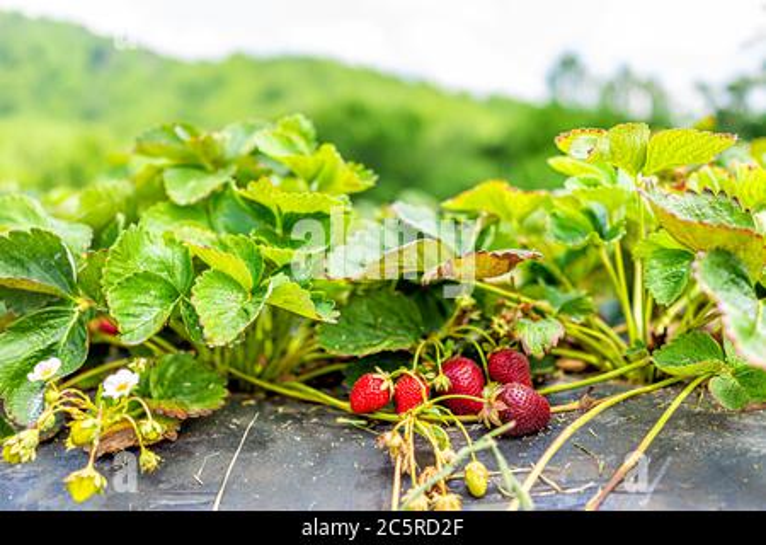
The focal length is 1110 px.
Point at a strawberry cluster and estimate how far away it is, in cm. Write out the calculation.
Pixel: (463, 392)
Endpoints: (351, 389), (547, 401)
Size in the image = sqrt((547 - 351)^2 + (401 - 389)^2) = 196 px
True size ≈ 11.9 cm
Depth = focal length * true size / size in the image = 1110 * 11.9 / 196 = 67.4 cm
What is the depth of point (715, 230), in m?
0.587
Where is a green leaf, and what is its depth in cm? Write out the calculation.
Pixel: (479, 264)
Endpoints: (423, 276), (538, 254)
Size in the image = sqrt((538 - 423)^2 + (276 - 254)^2) = 117 px
True size ≈ 7.2 cm
Depth = focal length * true size / size in the image = 1110 * 7.2 / 117 = 68.3 cm
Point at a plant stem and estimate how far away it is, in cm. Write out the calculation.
Pixel: (583, 423)
Endpoints: (511, 504), (676, 377)
Size in the image = sqrt((676 - 511)^2 + (504 - 377)^2) = 208 px
True size ≈ 12.1 cm
Depth = focal length * true size / size in the image = 1110 * 12.1 / 208 = 64.6 cm
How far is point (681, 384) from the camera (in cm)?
72.3
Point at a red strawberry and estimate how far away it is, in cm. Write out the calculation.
Pixel: (463, 385)
Endpoints: (460, 356), (468, 413)
Size in the image = sqrt((468 - 460)^2 + (413 - 356)^2) = 58 px
True size ≈ 3.5 cm
Depth = focal length * true size / size in the image = 1110 * 3.5 / 58 = 67.0 cm
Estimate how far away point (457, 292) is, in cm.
76.0
